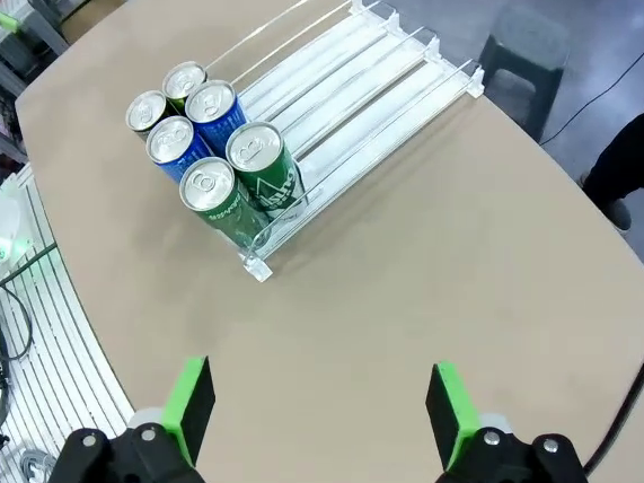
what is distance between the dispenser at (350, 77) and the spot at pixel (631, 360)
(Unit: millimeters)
507 mm.
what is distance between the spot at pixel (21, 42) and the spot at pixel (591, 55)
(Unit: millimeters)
2903 mm.
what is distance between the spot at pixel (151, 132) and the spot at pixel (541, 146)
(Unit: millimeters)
1490 mm.
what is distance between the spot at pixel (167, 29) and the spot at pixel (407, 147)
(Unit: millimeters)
482 mm.
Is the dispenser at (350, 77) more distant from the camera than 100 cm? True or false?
False.
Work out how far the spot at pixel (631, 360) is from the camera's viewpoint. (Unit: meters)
0.36 m.
